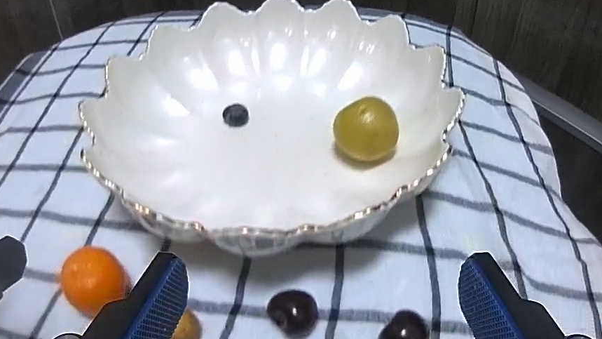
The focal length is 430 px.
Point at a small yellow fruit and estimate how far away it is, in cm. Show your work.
Location: (365, 130)
Endpoints: (334, 138), (397, 122)
Span in pixels = √((397 − 334)² + (138 − 122)²) = 65 px
Physical span ≈ 4.7 cm
Depth = focal length × physical span / span in pixels = 430 × 4.7 / 65 = 31.1 cm
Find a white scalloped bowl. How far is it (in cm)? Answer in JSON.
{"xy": [260, 187], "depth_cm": 31.0}
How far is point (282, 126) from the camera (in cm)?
36.2
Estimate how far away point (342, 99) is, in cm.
38.7
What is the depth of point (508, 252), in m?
0.259
